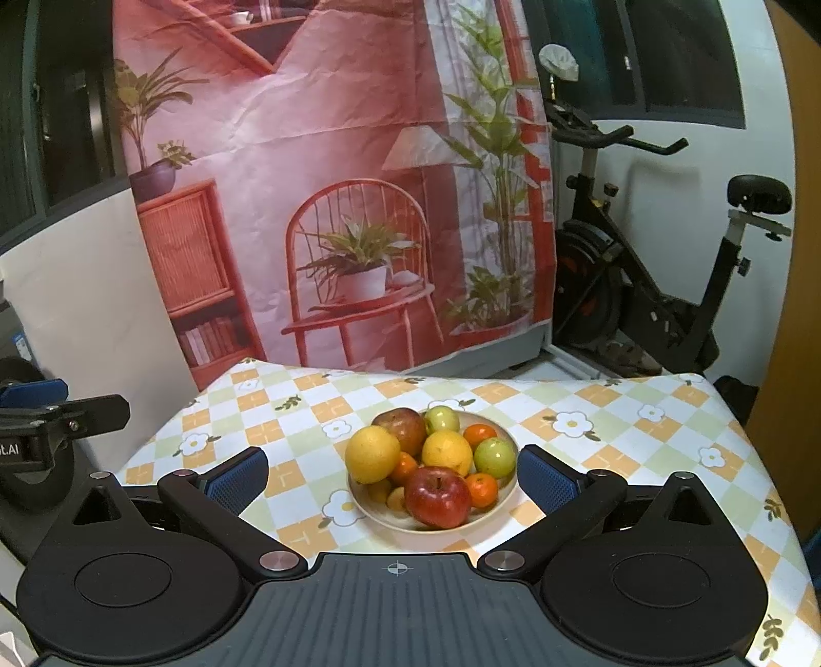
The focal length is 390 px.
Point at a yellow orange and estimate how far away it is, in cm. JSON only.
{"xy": [371, 452], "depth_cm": 37.4}
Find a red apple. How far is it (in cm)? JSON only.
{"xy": [438, 495], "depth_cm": 33.3}
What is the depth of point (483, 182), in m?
1.06
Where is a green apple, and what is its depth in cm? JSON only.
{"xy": [494, 456], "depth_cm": 38.4}
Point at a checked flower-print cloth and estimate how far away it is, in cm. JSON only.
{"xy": [606, 427], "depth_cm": 44.3}
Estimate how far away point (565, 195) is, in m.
1.24
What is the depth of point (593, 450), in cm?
41.3
